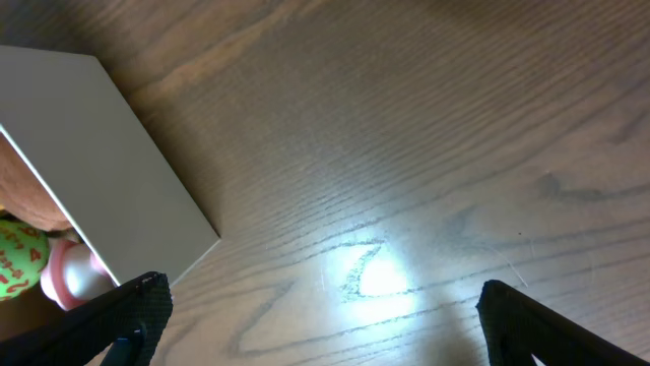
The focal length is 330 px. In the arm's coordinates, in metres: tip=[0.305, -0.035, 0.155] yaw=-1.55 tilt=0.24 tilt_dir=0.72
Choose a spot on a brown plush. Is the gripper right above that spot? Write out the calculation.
Brown plush: pixel (25, 199)
Going straight down, the gripper lands at: (357, 175)
Gap right in the picture ≈ -0.214 m
Gap up in the picture ≈ -0.008 m
Picture right, in the arm's axes = (cos(yaw), sin(yaw)) = (cos(-1.55), sin(-1.55)) = (0.021, -1.000)
Picture up, in the arm's axes = (-sin(yaw), cos(yaw)) = (1.000, 0.021)
Move = gap right × picture right + gap up × picture up = -0.214 × (0.021, -1.000) + (-0.008) × (1.000, 0.021) = (-0.012, 0.214) m
New position = tip + move = (0.305, -0.035) + (-0.012, 0.214) = (0.293, 0.179) m
Distance to move = √((-0.012)² + 0.214²) = 0.214 m
Lined up (within 0.02 m)? 0.214 ≥ 0.02, so no
